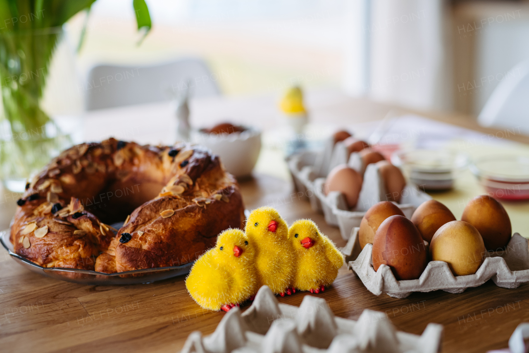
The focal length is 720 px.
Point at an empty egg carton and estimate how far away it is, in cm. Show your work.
Pixel: (308, 330)
Endpoints: (190, 334), (442, 334)
Size in pixels = 442 - 190 = 252 px
Actual size ≈ 21.6 cm
Distance = focal length · actual size / size in pixels = 720 · 21.6 / 252 = 61.7 cm
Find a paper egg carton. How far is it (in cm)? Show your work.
Pixel: (334, 200)
Endpoints: (289, 168), (414, 209)
Size in pixels = √((414 - 289)² + (209 - 168)²) = 132 px
Actual size ≈ 15.6 cm
Distance = focal length · actual size / size in pixels = 720 · 15.6 / 132 = 85.1 cm
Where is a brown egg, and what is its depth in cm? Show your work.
Pixel: (400, 248)
Endpoints: (385, 219), (415, 279)
Size in pixels = √((415 - 385)² + (279 - 219)²) = 67 px
Actual size ≈ 6.4 cm
Distance = focal length · actual size / size in pixels = 720 · 6.4 / 67 = 68.8 cm
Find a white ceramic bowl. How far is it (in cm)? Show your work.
Pixel: (234, 149)
Endpoints: (194, 137), (258, 157)
Size in pixels = √((258 - 194)² + (157 - 137)²) = 67 px
Actual size ≈ 9.5 cm
Distance = focal length · actual size / size in pixels = 720 · 9.5 / 67 = 102.1 cm
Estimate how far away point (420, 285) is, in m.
0.684
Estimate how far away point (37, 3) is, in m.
0.947
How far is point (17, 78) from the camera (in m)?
0.963
